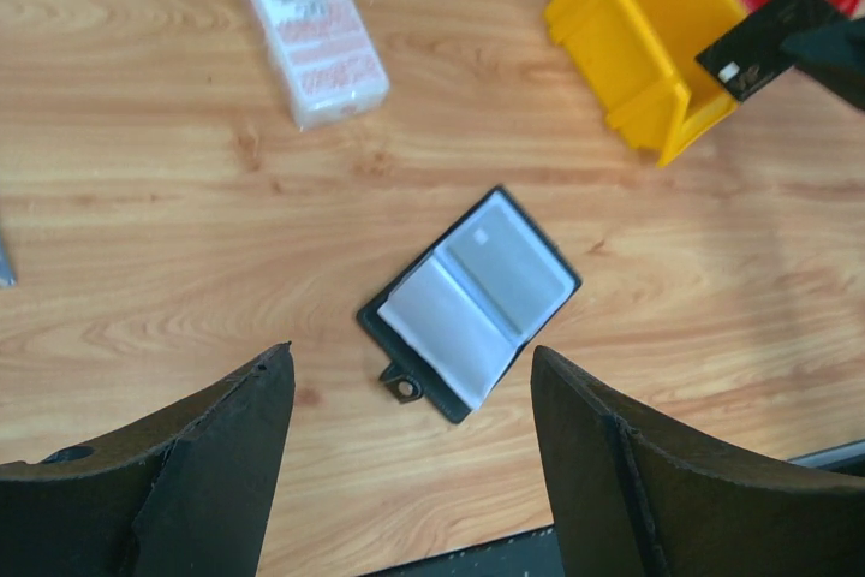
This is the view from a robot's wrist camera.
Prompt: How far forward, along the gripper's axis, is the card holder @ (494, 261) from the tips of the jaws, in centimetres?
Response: 17.8 centimetres

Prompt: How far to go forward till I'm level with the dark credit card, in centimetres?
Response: 29.5 centimetres

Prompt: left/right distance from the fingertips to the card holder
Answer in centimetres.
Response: 5.8 centimetres right

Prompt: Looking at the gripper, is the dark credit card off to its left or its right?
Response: right

